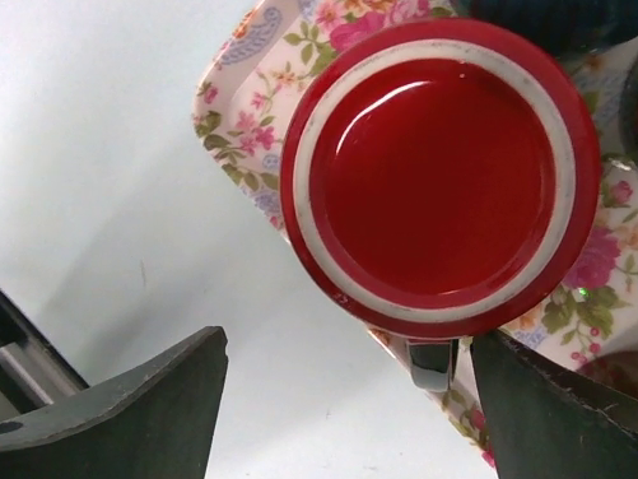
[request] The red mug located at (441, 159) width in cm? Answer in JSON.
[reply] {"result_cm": 7.8}
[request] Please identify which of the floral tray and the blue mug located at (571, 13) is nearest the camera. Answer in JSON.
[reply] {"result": "blue mug"}
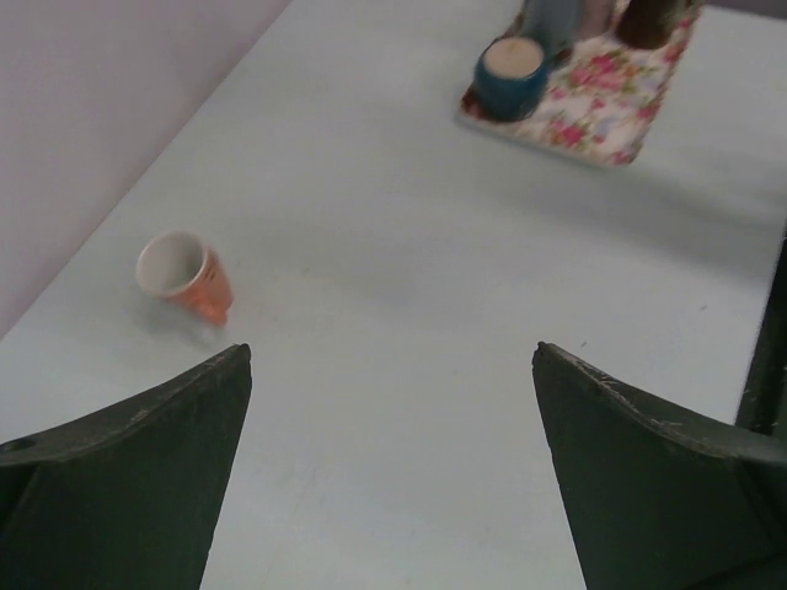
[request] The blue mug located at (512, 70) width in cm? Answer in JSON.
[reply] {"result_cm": 8.0}
